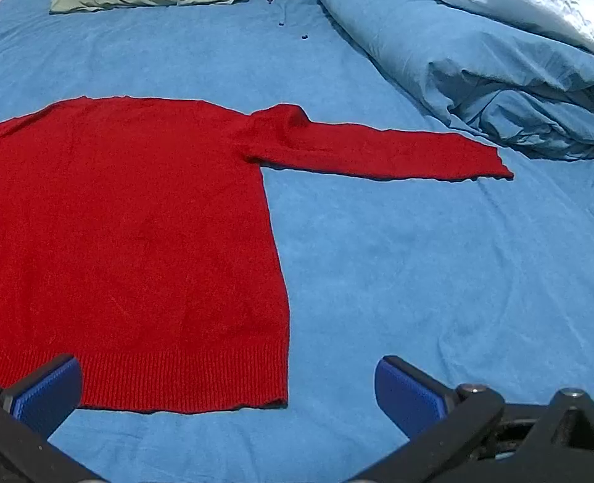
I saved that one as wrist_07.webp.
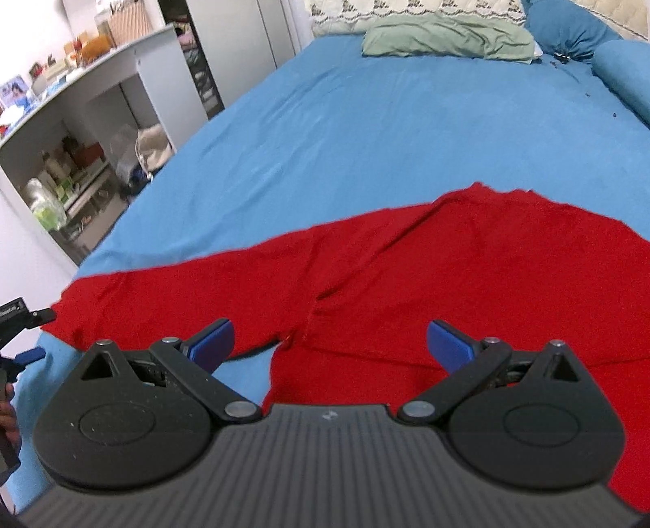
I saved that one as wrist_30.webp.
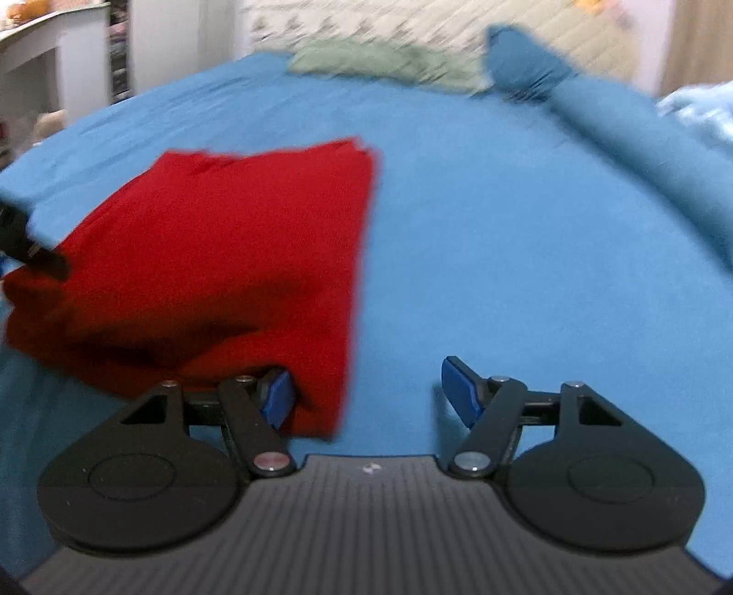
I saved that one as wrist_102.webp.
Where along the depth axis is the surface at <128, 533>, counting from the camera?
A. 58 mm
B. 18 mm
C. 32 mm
C. 32 mm
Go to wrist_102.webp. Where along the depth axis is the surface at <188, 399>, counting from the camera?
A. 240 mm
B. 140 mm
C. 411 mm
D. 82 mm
D. 82 mm
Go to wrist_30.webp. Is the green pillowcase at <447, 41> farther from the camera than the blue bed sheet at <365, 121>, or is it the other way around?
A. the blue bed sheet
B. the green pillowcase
B. the green pillowcase
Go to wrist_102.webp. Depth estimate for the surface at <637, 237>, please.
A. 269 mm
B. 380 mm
B. 380 mm
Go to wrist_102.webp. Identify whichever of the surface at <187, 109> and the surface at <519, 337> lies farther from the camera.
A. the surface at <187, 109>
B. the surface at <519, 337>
A. the surface at <187, 109>
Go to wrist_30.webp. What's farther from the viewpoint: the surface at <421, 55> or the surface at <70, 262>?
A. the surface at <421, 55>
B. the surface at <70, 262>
A. the surface at <421, 55>
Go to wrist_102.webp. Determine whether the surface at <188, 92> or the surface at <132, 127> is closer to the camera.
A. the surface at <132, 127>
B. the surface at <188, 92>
A. the surface at <132, 127>
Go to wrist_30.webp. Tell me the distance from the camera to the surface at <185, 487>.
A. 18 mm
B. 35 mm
B. 35 mm
